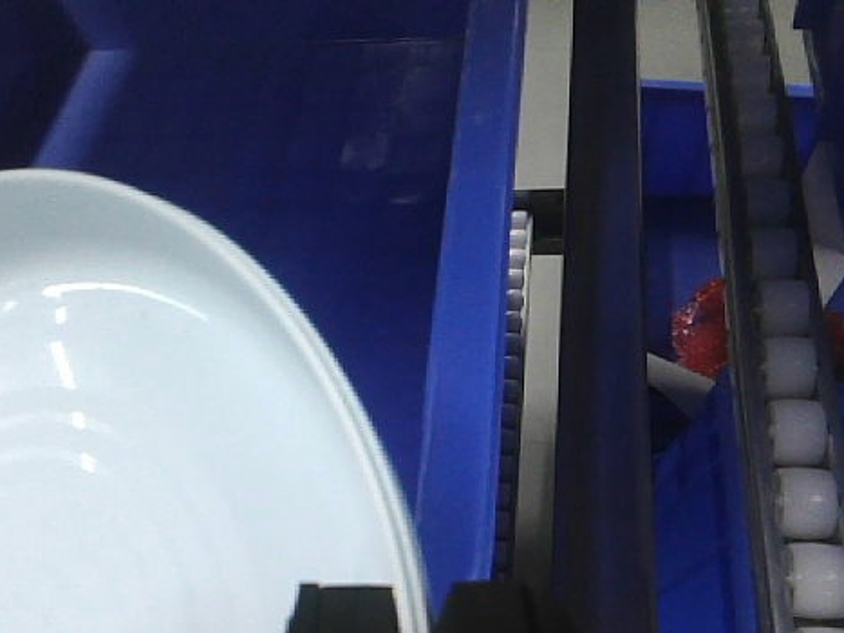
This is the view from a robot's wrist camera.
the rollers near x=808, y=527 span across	2.5 cm.
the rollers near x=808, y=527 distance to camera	39.0 cm.
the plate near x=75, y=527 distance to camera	17.0 cm.
